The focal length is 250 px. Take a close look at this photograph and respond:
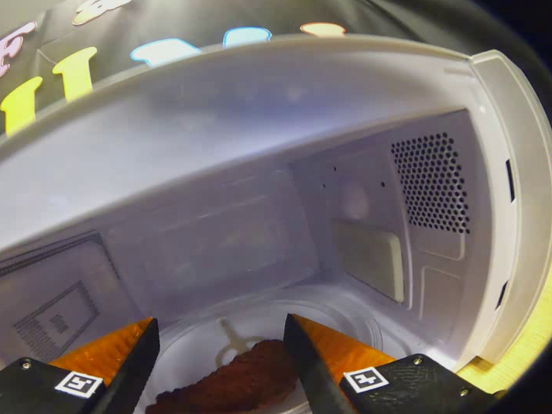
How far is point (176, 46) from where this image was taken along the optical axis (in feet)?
1.415

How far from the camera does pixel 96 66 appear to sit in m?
0.385

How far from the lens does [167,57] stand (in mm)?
422

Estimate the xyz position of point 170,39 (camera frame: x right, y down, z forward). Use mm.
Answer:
(-213, -465, 432)

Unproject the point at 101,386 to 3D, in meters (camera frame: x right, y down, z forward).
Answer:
(-0.055, 0.072, 0.049)

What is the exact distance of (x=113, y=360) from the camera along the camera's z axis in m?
0.071

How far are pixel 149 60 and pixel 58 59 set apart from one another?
0.296m

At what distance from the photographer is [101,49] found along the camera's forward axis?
15.34 inches

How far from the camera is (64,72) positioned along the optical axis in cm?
36.4

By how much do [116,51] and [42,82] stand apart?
21.8 cm

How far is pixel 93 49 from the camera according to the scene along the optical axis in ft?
1.260

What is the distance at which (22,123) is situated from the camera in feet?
1.083
